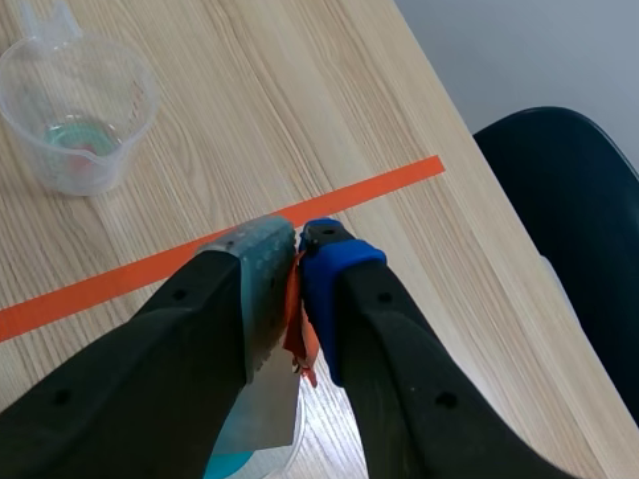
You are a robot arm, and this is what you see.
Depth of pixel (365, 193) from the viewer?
49.1 cm
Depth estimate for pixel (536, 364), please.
50.4 cm
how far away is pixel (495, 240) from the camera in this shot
53.5 cm
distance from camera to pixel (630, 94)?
114.8 cm
